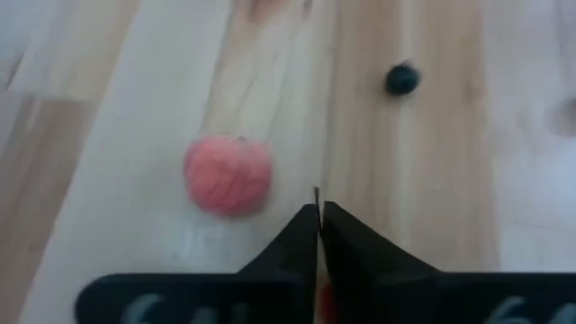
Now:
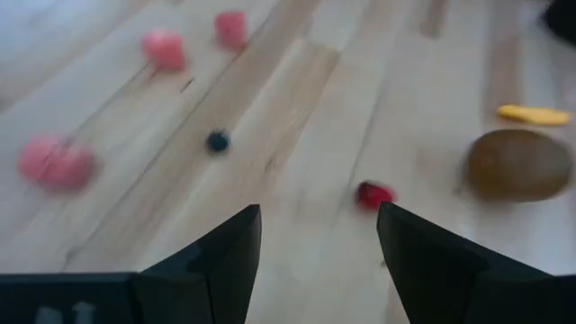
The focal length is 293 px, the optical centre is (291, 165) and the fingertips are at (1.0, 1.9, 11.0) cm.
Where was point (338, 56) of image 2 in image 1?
out of view
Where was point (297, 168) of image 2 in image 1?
[503, 86]
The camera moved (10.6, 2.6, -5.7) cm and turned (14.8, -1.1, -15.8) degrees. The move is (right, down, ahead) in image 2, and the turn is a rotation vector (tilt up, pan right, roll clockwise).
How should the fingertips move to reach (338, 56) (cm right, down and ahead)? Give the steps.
Same point in image 1: out of view, so can't triangulate
Estimated depth ≈ 26.9 cm
Right of the camera = (x − centre x) × depth ÷ focal length = (338 − 291) × 26.9 ÷ 293 = 4.3 cm
Down from the camera = (y − centre y) × depth ÷ focal length = (56 − 165) × 26.9 ÷ 293 = -10.0 cm
From the fingertips = (right, down, depth) − fingertips = (4.3, -10.0, 26.9) − (1.0, 1.9, 11.0) = (3.3, -11.9, 15.9) cm
If I closed now, would that point be between the fingertips? no
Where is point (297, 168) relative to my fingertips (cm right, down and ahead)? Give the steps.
Same point in image 1: (503, 86)
Lens distortion: small
Without the rotation = (503, 86) rotated by (-14.8, 1.1, 15.8) degrees = (513, 223)
Parallax in x = 513 − 297 = 216 px
Pixels from centre = 513 − 291 = 222 px
Depth = (focal length × move right − pixels from centre × move ahead) ÷ parallax = (293 × 10.6 − 222 × (-5.7)) ÷ 216 = (3105.8 − (-1265.4)) ÷ 216 = 4371.2 ÷ 216 = 20.2 cm
Right of the camera = (x − centre x) × depth ÷ focal length = (297 − 291) × 20.2 ÷ 293 = 0.4 cm
Down from the camera = (y − centre y) × depth ÷ focal length = (168 − 165) × 20.2 ÷ 293 = 0.2 cm
From the fingertips = (right, down, depth) − fingertips = (0.4, 0.2, 20.2) − (1.0, 1.9, 11.0) = (-0.6, -1.7, 9.2) cm
If I closed now, would that point be between the fingertips? no
